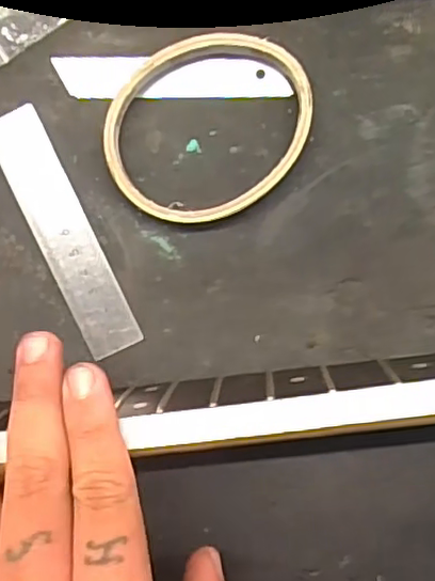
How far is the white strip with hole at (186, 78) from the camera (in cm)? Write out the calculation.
Endpoints: (59, 78), (286, 78)
True size ~ 10.3 cm
Size in pixels = 286 - 59 = 227 px
Focal length ~ 650 px
Distance from the camera = focal length * true size / size in pixels = 650 * 10.3 / 227 = 29.5 cm
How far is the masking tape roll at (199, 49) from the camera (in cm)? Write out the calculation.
Endpoints: (102, 128), (310, 128)
True size ~ 9.2 cm
Size in pixels = 310 - 102 = 208 px
Distance from the camera = focal length * true size / size in pixels = 650 * 9.2 / 208 = 28.7 cm
